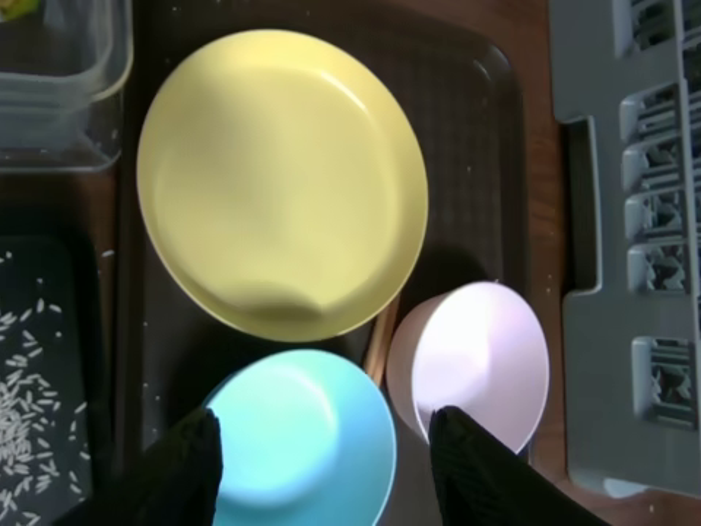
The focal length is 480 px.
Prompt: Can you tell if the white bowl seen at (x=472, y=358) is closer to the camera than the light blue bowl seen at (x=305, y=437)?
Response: no

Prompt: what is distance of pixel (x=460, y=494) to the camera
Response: 3.0in

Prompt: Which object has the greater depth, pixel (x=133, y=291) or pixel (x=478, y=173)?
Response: pixel (x=478, y=173)

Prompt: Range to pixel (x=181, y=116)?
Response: 10.1in

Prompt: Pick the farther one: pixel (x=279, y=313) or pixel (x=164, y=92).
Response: pixel (x=279, y=313)

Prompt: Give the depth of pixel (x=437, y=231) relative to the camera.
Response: 14.0in

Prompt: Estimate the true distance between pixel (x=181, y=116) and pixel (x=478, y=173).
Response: 9.1in

